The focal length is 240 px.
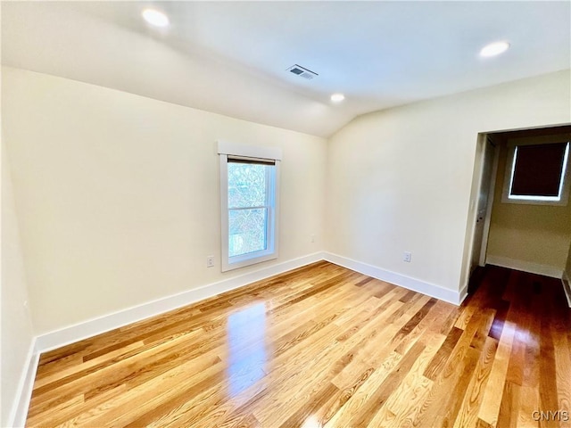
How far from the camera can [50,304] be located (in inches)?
75.0

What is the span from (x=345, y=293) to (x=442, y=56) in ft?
8.22

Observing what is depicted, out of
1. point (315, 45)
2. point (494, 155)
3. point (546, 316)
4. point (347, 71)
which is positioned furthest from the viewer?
point (494, 155)

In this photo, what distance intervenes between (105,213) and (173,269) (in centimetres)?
83

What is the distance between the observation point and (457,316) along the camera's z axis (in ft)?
8.18

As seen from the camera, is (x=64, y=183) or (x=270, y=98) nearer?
(x=64, y=183)

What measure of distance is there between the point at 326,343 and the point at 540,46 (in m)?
2.74

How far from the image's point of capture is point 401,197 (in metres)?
3.11

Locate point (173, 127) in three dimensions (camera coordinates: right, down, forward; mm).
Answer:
(-1109, -852, 2359)

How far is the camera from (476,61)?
191 centimetres

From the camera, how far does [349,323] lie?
2350 millimetres

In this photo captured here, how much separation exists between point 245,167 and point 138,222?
1.37 m

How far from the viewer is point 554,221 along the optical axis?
3404 millimetres

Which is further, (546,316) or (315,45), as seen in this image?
(546,316)

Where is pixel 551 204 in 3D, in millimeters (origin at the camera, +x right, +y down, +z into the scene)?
(3813, -134, 3412)

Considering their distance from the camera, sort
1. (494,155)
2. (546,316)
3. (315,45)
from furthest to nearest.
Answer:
1. (494,155)
2. (546,316)
3. (315,45)

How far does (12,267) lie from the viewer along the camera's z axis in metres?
1.50

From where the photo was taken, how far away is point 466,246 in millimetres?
2730

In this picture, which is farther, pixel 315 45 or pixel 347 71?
pixel 347 71

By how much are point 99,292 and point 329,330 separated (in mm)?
2099

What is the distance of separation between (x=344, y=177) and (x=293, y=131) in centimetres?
106

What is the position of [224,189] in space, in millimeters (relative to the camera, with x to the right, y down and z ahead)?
(-710, -285, 2768)

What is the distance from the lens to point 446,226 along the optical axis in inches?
109
